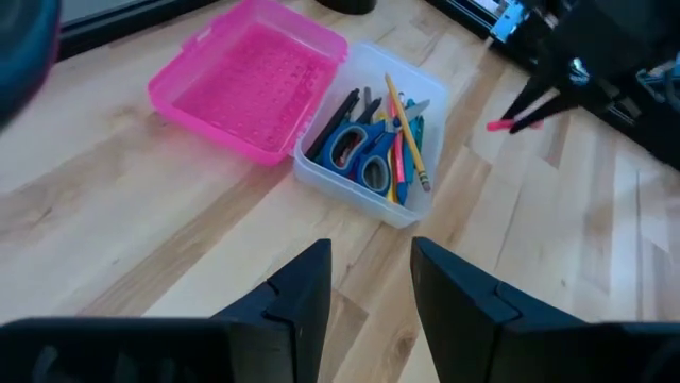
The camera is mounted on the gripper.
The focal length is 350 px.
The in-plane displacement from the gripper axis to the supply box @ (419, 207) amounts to 60 millimeters right and 65 millimeters down.
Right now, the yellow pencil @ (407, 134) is 277 millimeters from the gripper tips.
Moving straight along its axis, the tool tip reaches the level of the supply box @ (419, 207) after 199 millimeters.
